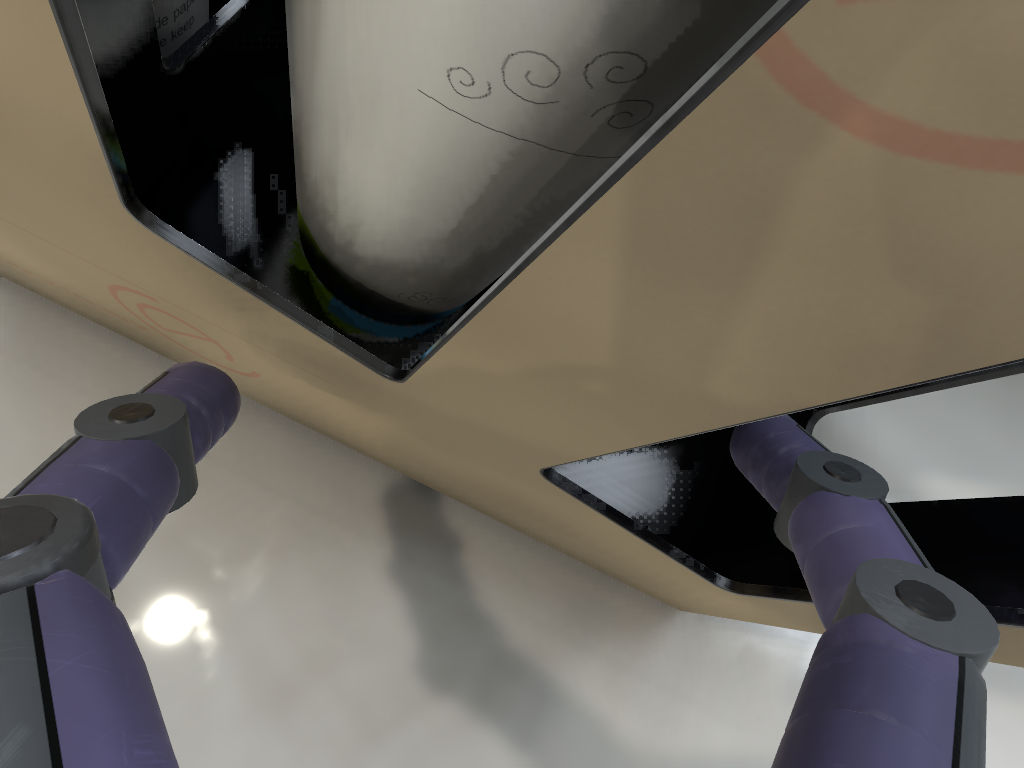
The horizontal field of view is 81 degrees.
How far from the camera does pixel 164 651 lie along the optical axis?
0.185m

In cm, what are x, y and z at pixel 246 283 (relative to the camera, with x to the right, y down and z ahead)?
(-5.6, -2.1, 12.6)

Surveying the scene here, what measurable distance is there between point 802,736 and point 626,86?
7.8 centimetres

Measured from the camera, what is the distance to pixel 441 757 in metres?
0.179

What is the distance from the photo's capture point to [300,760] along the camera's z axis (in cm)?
17.6

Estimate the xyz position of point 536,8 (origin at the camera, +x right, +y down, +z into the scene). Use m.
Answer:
(0.003, -0.039, 0.063)

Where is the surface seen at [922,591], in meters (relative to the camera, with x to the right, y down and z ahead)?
(0.057, 0.029, 0.084)

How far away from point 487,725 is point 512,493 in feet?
0.246

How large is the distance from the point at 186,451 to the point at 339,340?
0.037 m

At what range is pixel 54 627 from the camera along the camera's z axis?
64mm

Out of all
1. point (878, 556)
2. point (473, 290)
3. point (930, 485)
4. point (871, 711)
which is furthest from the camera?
point (930, 485)

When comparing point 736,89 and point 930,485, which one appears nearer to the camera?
point 736,89

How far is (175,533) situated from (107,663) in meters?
0.153

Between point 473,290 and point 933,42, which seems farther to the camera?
point 473,290

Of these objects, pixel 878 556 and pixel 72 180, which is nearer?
pixel 878 556

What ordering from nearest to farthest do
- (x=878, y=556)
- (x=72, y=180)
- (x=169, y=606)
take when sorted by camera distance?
(x=878, y=556), (x=72, y=180), (x=169, y=606)

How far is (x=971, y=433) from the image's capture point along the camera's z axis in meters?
0.236

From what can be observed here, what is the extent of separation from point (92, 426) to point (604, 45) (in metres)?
0.099

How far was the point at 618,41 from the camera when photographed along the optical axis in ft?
0.215

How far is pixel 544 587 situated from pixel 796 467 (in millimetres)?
109

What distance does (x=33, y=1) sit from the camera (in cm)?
7.4

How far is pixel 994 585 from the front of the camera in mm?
122

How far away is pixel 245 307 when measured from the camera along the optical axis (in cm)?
13.5
